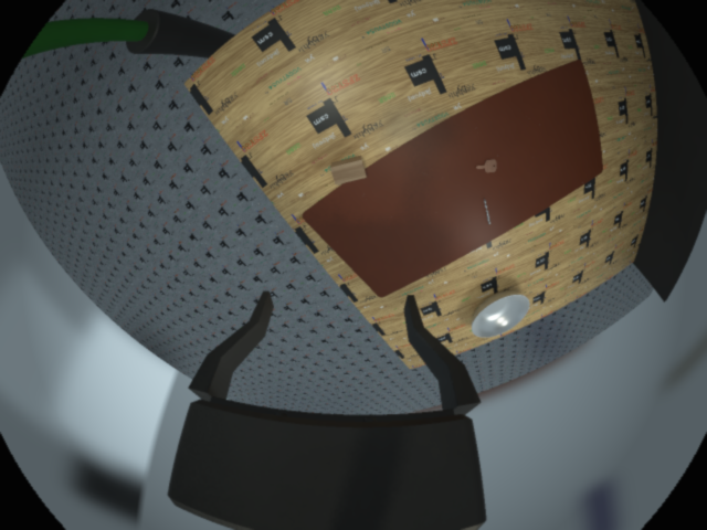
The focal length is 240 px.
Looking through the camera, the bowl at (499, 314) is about 62.2 cm away.
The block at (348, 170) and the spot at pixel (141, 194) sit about 185.4 cm from each other.
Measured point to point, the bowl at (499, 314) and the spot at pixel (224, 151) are 152.6 cm apart.
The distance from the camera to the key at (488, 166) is 36.0 cm.
